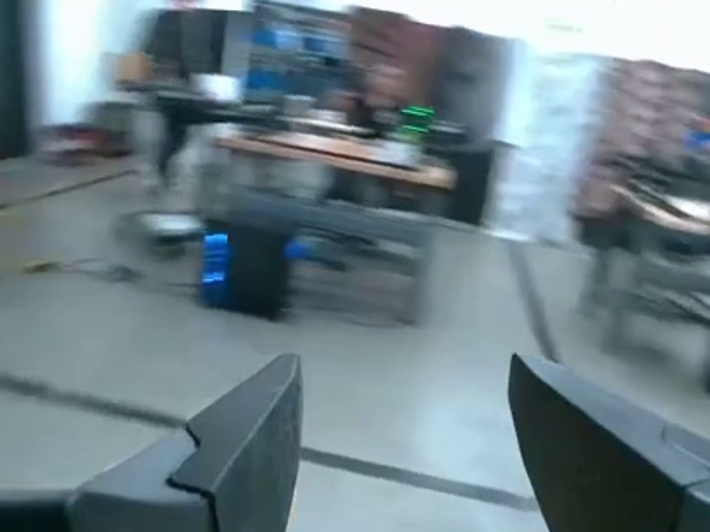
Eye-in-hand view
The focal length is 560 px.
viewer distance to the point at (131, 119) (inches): 210
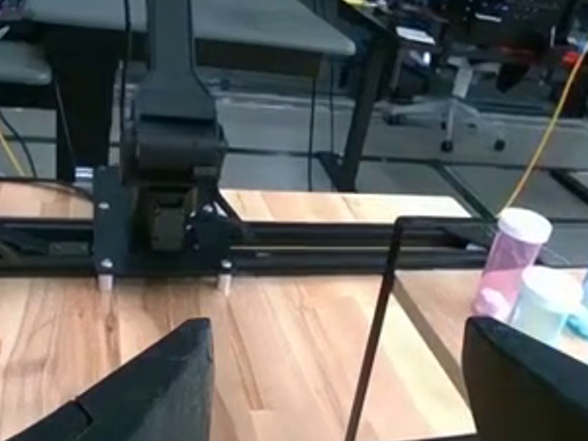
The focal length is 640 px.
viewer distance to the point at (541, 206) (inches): 121
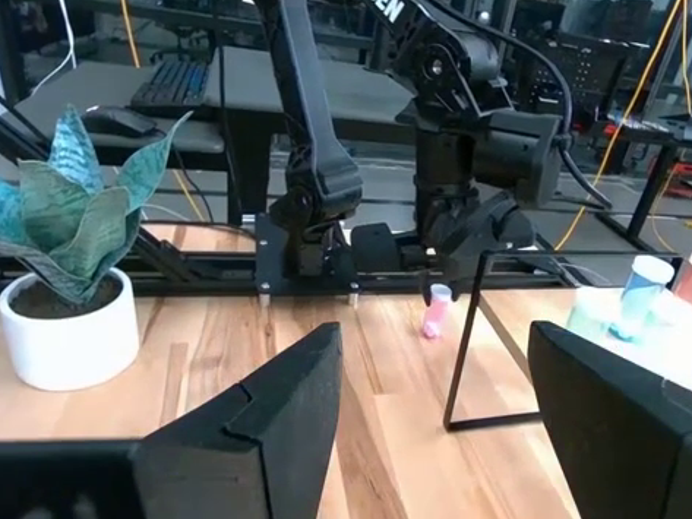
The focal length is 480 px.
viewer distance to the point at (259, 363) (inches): 19
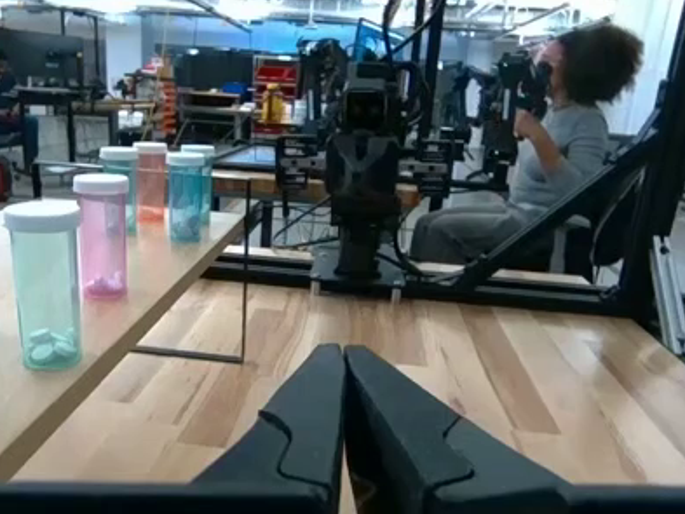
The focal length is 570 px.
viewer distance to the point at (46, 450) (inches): 15
